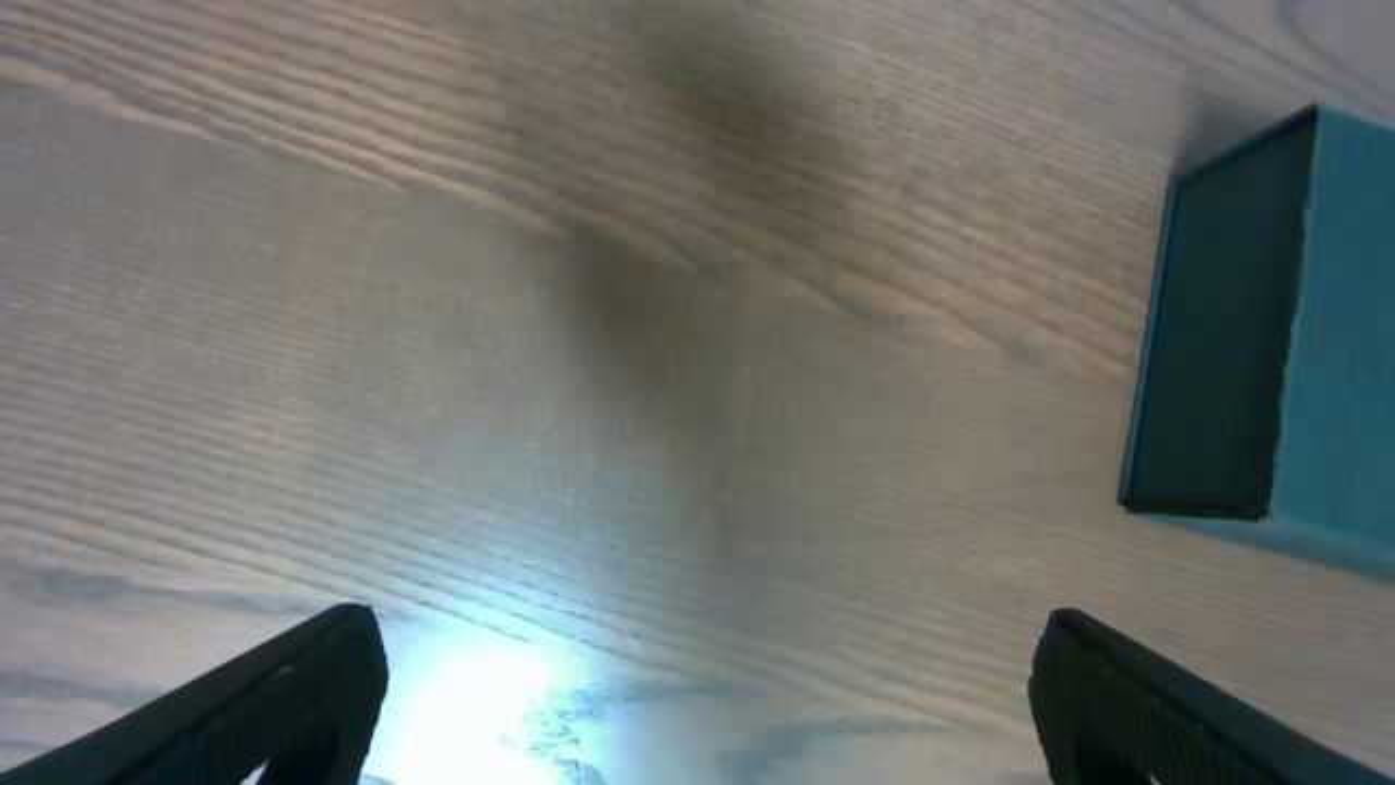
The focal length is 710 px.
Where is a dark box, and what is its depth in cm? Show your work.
Location: (1260, 435)
Endpoints: (1257, 519), (1323, 108)
Apparent size = √((1323 - 1257)² + (519 - 108)²) = 416 px
Actual size ≈ 18.0 cm
Distance from the camera = focal length × actual size / apparent size = 710 × 18.0 / 416 = 30.7 cm
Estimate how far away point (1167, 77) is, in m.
0.39
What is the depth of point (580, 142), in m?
0.34
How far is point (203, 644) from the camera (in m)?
0.29
